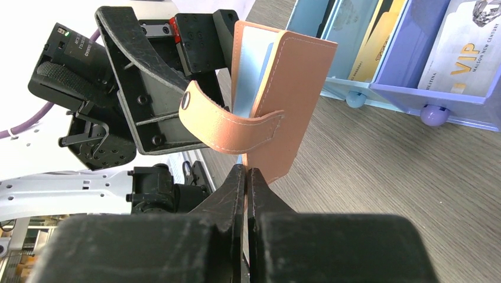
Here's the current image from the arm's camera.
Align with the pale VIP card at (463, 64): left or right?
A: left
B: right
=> B: right
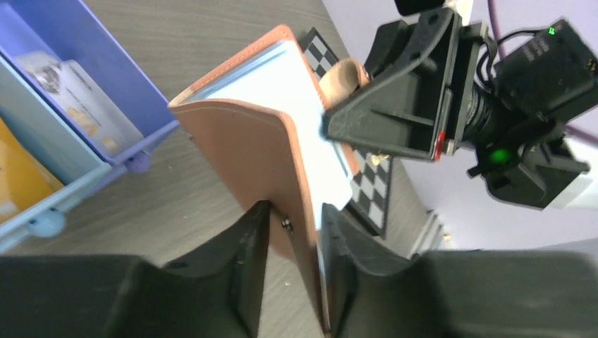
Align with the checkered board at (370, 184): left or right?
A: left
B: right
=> B: right
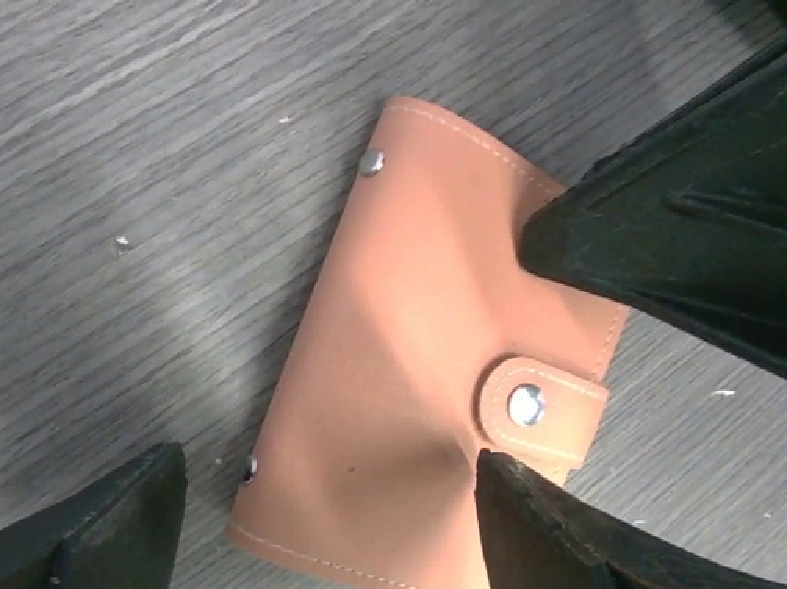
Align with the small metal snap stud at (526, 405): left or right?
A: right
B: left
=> A: right
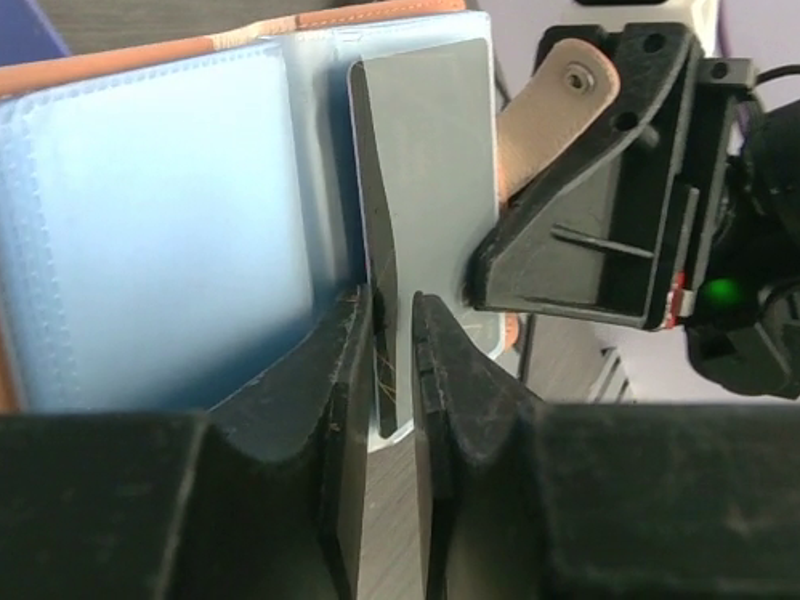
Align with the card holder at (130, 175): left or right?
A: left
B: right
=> A: left
